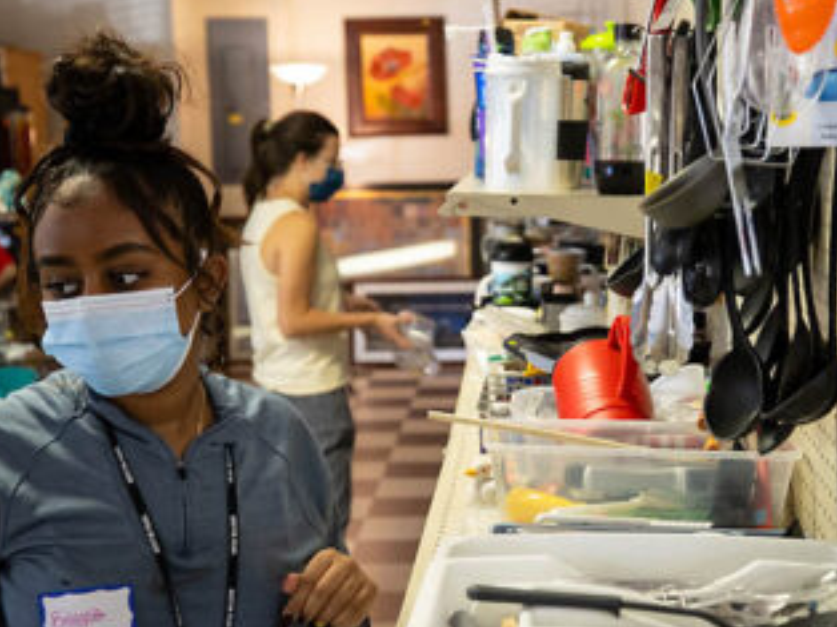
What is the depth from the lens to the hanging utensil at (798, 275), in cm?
143.0
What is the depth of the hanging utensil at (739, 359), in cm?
149.6
